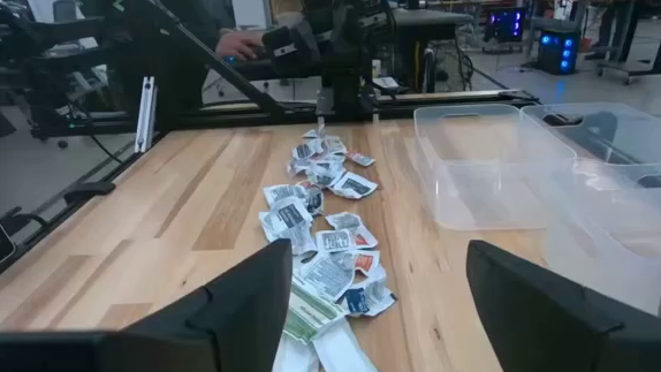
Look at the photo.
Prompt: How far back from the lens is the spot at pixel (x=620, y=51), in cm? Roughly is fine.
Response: 381 cm

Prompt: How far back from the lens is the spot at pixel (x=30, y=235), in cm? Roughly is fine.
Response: 43 cm

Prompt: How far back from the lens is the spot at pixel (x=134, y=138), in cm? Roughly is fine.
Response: 73 cm

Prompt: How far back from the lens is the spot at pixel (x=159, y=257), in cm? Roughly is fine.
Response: 39 cm

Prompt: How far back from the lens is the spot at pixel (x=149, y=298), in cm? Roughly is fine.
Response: 34 cm

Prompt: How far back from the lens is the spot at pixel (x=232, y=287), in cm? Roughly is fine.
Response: 7 cm

